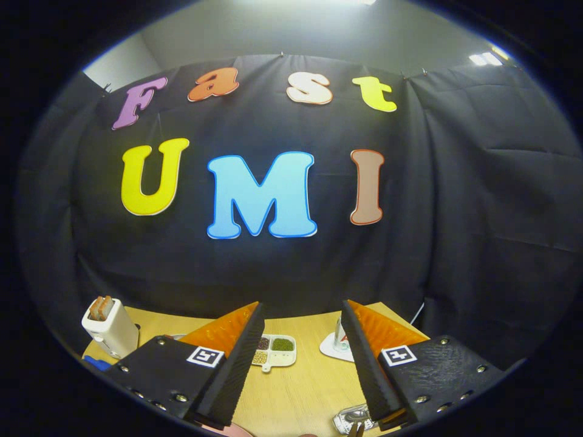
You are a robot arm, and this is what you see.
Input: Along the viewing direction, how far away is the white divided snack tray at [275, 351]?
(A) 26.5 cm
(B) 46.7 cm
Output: B
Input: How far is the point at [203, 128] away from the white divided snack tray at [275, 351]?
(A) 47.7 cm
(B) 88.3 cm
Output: B
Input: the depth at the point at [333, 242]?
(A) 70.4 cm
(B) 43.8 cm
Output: A
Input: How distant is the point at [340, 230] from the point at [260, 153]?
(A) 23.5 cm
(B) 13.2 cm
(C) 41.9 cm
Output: C
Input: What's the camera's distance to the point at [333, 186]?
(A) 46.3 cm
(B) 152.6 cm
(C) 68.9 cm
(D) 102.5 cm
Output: C
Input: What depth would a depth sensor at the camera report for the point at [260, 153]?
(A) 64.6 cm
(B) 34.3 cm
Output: A
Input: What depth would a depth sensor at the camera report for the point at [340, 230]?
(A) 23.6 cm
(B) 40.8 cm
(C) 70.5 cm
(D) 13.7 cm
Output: C
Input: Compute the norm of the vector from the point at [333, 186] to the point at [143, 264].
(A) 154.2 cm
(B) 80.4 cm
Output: B
